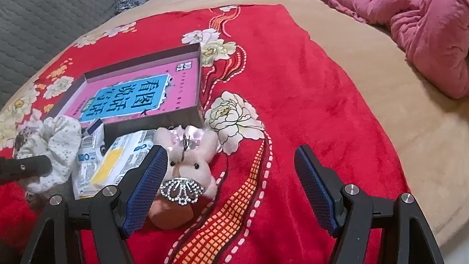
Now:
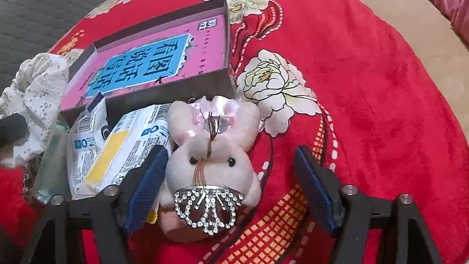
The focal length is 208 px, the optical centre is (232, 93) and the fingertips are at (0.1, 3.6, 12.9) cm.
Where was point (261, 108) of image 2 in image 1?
[220, 135]
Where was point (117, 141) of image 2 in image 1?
[114, 156]
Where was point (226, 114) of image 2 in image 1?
[195, 138]
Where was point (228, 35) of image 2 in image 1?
[200, 77]
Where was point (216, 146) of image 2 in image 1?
[187, 154]
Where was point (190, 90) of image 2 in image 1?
[169, 121]
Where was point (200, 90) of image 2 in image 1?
[177, 121]
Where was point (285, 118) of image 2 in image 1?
[236, 142]
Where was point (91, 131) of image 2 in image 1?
[93, 147]
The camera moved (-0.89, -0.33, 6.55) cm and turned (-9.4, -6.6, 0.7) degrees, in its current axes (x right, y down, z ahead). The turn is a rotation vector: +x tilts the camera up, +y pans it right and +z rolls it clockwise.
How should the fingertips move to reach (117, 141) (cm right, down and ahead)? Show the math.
In image 1: (114, 156)
Lens distortion: too large to triangulate
Depth ≈ 14.5 cm
Right of the camera ≈ -9.2 cm
Down from the camera ≈ 3.9 cm
Offset = (right, down, depth) − fingertips = (-9.2, 3.9, 14.5) − (0.1, 3.6, 12.9) = (-9.3, 0.3, 1.6) cm
Between the fingers? no
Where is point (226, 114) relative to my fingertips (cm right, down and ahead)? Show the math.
In image 1: (195, 138)
Lens distortion: too large to triangulate
Depth ≈ 14.2 cm
Right of the camera = (x − centre x) × depth ÷ focal length = (226 − 232) × 14.2 ÷ 208 = -0.4 cm
Down from the camera = (y − centre y) × depth ÷ focal length = (114 − 93) × 14.2 ÷ 208 = 1.4 cm
Offset = (right, down, depth) − fingertips = (-0.4, 1.4, 14.2) − (0.1, 3.6, 12.9) = (-0.5, -2.2, 1.3) cm
Between the fingers? no
